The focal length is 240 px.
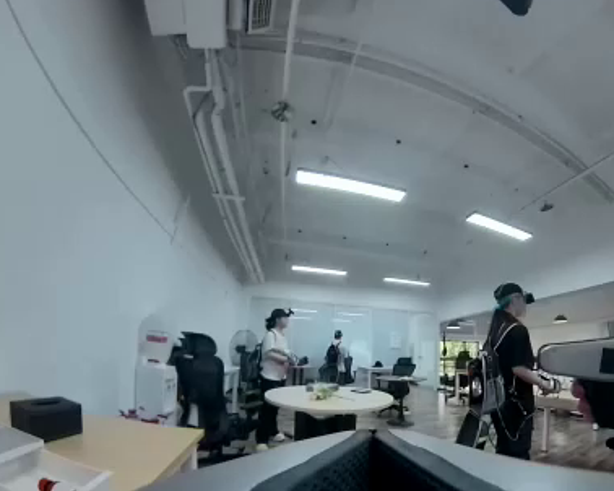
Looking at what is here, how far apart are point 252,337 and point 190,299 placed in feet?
6.471

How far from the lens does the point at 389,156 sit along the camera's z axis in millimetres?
3174

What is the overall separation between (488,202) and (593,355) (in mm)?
4363

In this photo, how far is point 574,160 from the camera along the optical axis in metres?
1.816

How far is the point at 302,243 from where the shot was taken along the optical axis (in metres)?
5.691

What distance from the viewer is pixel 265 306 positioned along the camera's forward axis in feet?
18.990

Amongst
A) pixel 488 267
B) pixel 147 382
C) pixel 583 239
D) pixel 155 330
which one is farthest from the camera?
pixel 488 267

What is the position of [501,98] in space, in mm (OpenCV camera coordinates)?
(1672, -1522, 1796)

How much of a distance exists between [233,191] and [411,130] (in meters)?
2.112

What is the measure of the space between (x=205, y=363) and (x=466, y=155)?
355.1cm

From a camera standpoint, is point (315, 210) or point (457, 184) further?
point (315, 210)

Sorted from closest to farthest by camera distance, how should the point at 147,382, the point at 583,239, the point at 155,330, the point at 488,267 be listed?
the point at 147,382
the point at 155,330
the point at 583,239
the point at 488,267

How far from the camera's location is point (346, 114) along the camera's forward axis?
272.9 centimetres

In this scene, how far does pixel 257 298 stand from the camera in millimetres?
5877

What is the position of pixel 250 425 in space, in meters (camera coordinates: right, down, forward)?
(-0.506, 1.331, 1.593)

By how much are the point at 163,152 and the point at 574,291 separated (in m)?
5.806

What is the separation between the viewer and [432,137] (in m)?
2.688

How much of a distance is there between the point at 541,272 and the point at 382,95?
13.539ft

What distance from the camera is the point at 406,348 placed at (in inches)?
201.19

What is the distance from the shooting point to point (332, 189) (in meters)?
4.069

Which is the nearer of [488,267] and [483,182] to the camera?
[483,182]

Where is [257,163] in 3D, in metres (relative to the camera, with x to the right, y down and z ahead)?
(-0.736, -1.203, 3.748)

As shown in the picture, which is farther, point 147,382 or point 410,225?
point 410,225
